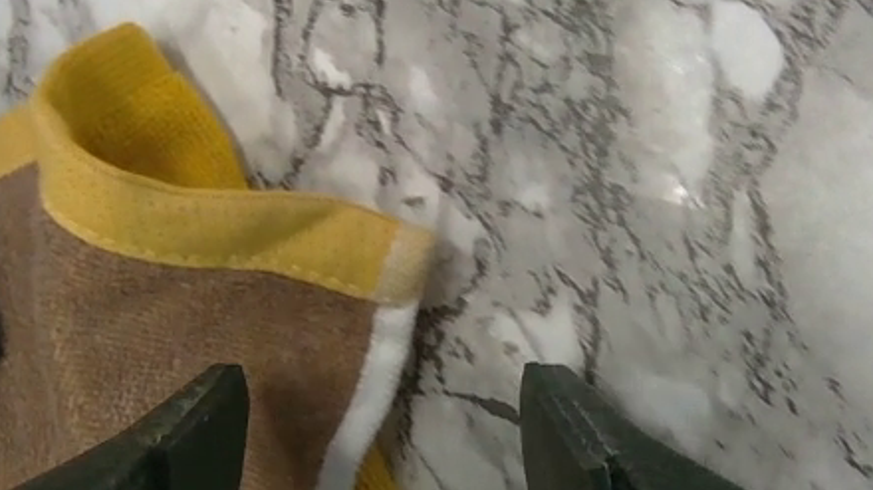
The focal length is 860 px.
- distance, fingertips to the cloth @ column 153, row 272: 5.0 centimeters.
